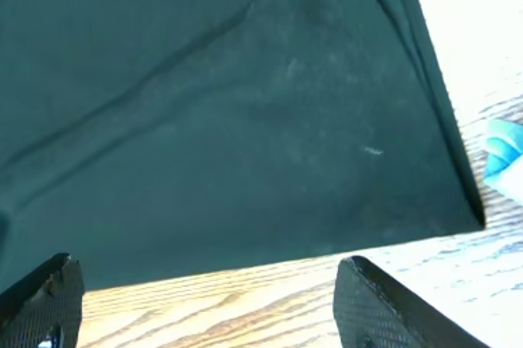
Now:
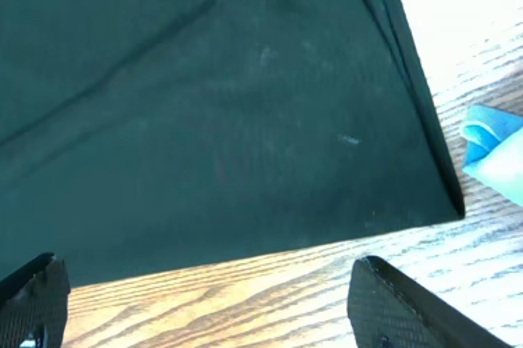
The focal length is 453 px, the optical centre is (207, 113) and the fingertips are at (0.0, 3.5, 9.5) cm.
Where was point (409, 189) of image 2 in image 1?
[430, 200]
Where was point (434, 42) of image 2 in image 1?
[458, 58]
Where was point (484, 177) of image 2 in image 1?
[505, 189]
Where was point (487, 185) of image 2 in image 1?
[508, 197]
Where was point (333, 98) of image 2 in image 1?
[357, 110]
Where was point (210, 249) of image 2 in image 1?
[230, 256]
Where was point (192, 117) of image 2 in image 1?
[219, 127]
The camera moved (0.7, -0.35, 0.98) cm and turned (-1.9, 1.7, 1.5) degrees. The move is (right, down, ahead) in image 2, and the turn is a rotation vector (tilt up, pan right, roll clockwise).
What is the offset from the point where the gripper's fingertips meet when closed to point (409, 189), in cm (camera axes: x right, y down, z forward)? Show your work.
In image 1: (430, 200)
Lens distortion: small
With the camera's turn undone = (430, 200) rotated by (1.9, -1.7, -1.5) degrees = (414, 178)
Parallax in y = 178 - 189 = -11 px
Pixels from centre = 178 - 113 = 65 px
Depth = (focal length · move down - pixels from centre · move ahead) / parallax = (453 · (-0.35) - 65 · 0.98) / (-11) = (-158.55 - 63.7) / (-11) = -222.25 / (-11) = 20.2 cm
Right of the camera = (x - centre x) · depth / focal length = (409 - 207) · 20.2 / 453 = 9.0 cm
Down from the camera = (y - centre y) · depth / focal length = (189 - 113) · 20.2 / 453 = 3.4 cm
Offset = (right, down, depth) - fingertips = (9.0, 3.4, 20.2) - (0.0, 3.5, 9.5) = (9.0, -0.1, 10.7) cm
Between the fingers? no
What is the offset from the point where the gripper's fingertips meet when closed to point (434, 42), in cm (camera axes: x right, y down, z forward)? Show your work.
In image 1: (458, 58)
Lens distortion: small
With the camera's turn undone = (458, 58) rotated by (1.9, -1.7, -1.5) degrees = (440, 37)
Parallax in x = 440 - 434 = 6 px, too small to triangulate
Depth ≈ 19.1 cm
Right of the camera = (x - centre x) · depth / focal length = (434 - 207) · 19.1 / 453 = 9.6 cm
Down from the camera = (y - centre y) · depth / focal length = (42 - 113) · 19.1 / 453 = -3.0 cm
Offset = (right, down, depth) - fingertips = (9.6, -3.0, 19.1) - (0.0, 3.5, 9.5) = (9.6, -6.5, 9.6) cm
Between the fingers? no
